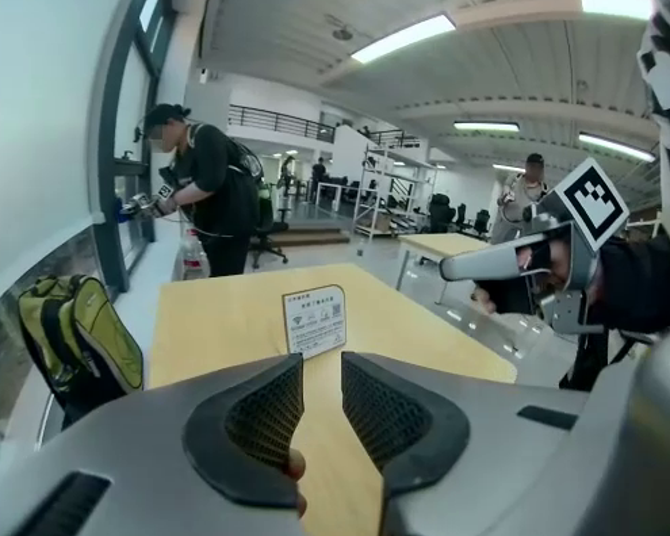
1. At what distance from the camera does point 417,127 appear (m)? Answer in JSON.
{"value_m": 4.15}
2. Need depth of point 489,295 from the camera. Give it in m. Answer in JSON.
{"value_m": 0.19}
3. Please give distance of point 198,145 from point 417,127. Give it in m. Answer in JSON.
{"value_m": 5.11}
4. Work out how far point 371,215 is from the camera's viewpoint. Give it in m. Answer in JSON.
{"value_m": 4.32}
